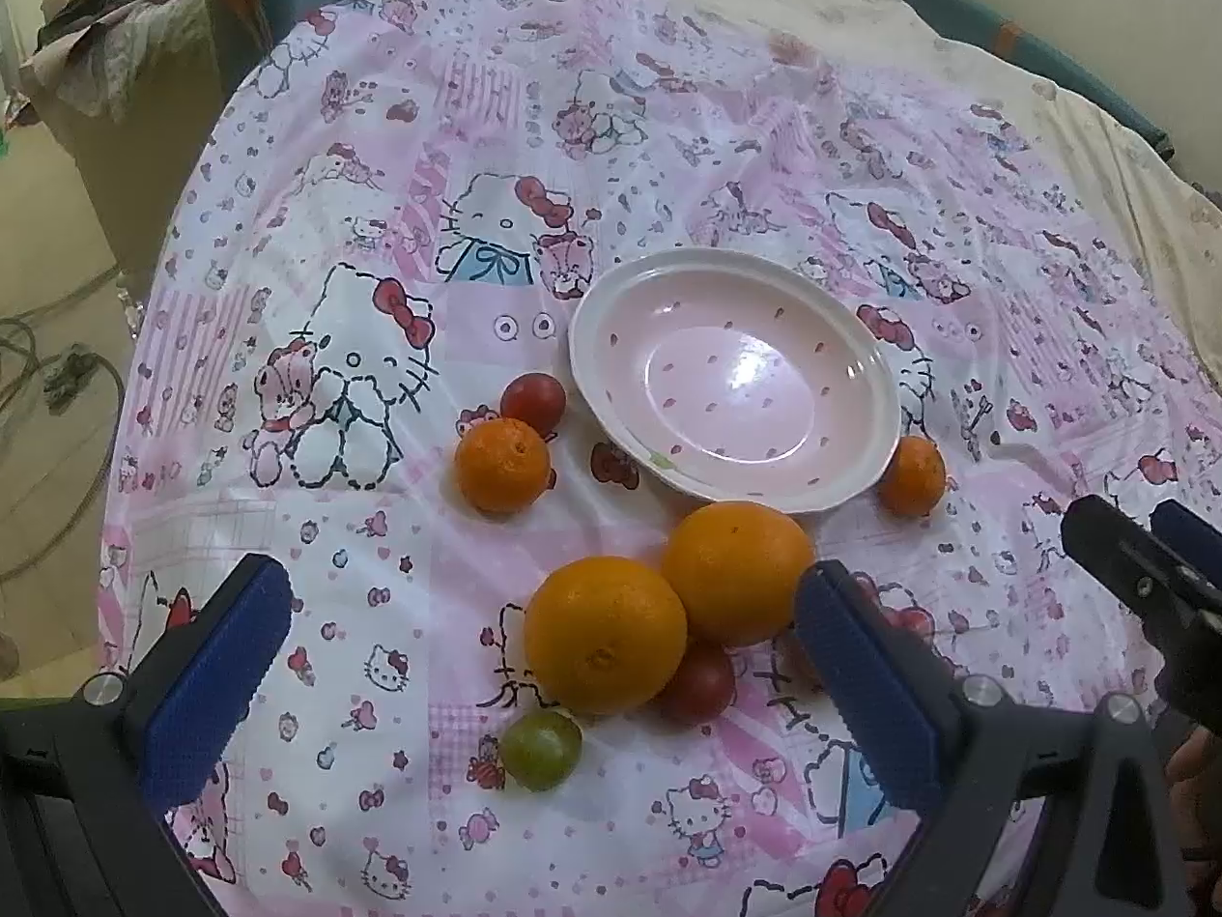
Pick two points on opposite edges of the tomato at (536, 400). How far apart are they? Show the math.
Physical size ≈ 3.0 cm
Edges: (507, 386), (562, 413)
Apparent size = √((562 − 507)² + (413 − 386)²) = 61 px
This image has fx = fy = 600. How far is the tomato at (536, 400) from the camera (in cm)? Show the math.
Depth = focal length × physical size / apparent size = 600 × 3.0 / 61 = 29.5 cm
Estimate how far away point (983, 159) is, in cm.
61.2
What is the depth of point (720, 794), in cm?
18.5
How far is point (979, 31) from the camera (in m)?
0.919
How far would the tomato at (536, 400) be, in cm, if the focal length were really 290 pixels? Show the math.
Depth = focal length × physical size / apparent size = 290 × 3.0 / 61 = 14.3 cm
